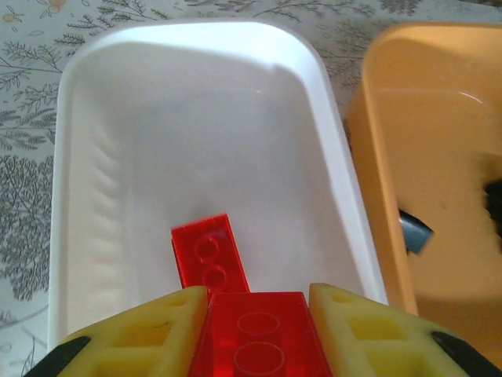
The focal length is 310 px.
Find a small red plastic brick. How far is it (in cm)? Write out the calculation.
Location: (256, 334)
Edge pixels: (201, 334), (316, 334)
Apparent span = 316 - 201 = 115 px
Real span ≈ 2.8 cm
Distance = focal length * real span / apparent span = 310 * 2.8 / 115 = 7.5 cm
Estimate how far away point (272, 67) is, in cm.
22.7
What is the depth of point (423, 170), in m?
0.250
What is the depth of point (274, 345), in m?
0.071
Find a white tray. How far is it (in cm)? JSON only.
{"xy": [190, 121], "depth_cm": 24.6}
